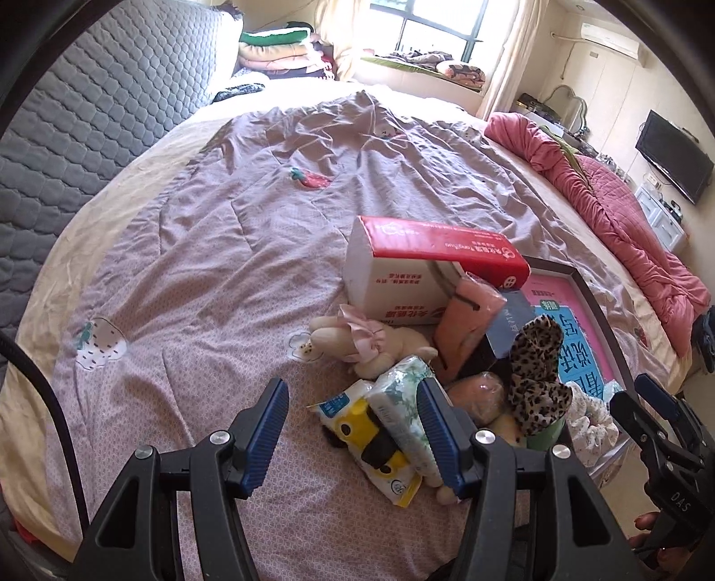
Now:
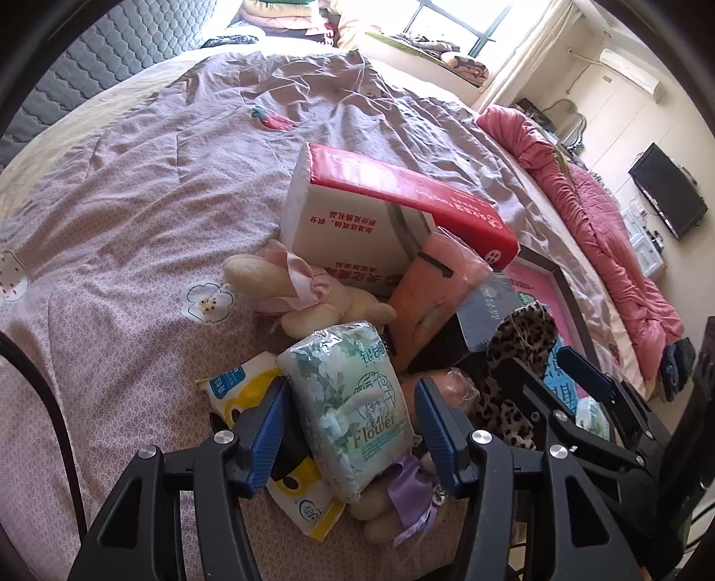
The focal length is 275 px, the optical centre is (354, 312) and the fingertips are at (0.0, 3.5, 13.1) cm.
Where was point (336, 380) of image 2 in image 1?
[411, 401]
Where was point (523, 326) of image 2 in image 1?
[535, 334]
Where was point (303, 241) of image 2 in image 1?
[371, 296]
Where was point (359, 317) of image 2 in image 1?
[409, 354]
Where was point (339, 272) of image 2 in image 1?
[398, 313]
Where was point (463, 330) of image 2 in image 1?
[491, 344]
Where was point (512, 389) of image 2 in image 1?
[531, 381]
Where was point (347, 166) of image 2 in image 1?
[394, 235]
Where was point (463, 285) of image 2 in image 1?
[488, 314]
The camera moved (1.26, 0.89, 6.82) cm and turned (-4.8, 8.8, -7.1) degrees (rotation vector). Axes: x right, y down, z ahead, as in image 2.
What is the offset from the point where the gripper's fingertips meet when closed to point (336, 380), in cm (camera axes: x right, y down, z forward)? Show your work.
In image 1: (411, 401)
Lens distortion: too large to triangulate
Depth by eye: about 11.0 cm
Right of the camera = (x - centre x) * depth / focal length = (336 - 354) * 11.0 / 275 = -0.7 cm
Down from the camera = (y - centre y) * depth / focal length = (380 - 312) * 11.0 / 275 = 2.7 cm
Offset = (right, down, depth) - fingertips = (-0.7, 2.7, 11.0) - (0.0, 3.5, 13.1) = (-0.7, -0.8, -2.1) cm
Would the fingertips close on that exact spot? maybe
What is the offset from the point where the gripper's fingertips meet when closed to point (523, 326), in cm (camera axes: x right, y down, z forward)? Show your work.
In image 1: (535, 334)
Lens distortion: too large to triangulate
Depth by eye: about 13.7 cm
Right of the camera: about 9.8 cm
Down from the camera: about 0.8 cm
Offset = (right, down, depth) - fingertips = (9.8, 0.8, 13.7) - (0.0, 3.5, 13.1) = (9.8, -2.7, 0.6) cm
Would the fingertips close on that exact spot? no
